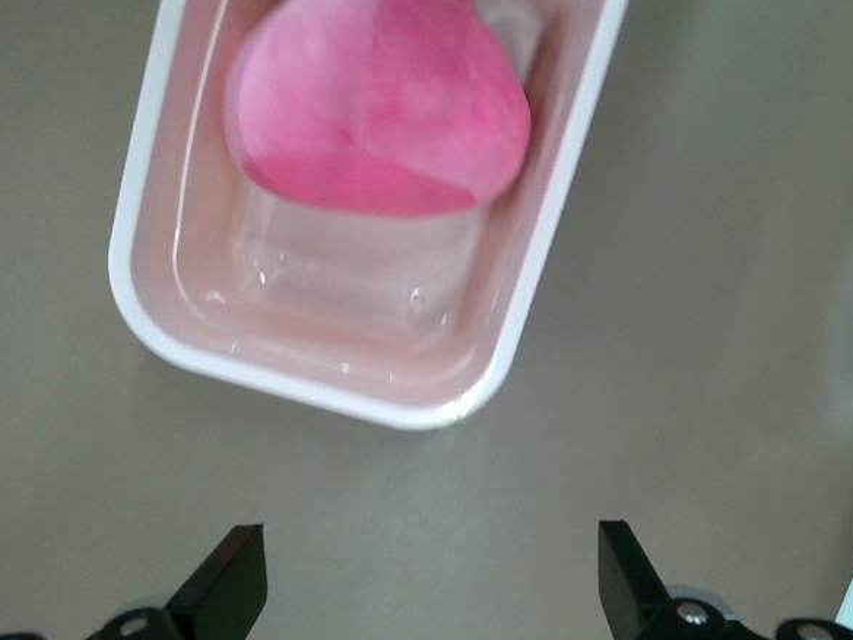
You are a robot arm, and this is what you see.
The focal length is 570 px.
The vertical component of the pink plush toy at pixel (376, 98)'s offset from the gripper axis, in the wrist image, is 6.8 inches up.
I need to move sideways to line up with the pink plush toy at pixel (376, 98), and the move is 1.6 inches left.
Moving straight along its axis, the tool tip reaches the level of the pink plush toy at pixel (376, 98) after 7.2 inches.
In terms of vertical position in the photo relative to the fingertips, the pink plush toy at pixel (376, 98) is further up.
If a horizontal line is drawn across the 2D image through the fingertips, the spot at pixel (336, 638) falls below it.
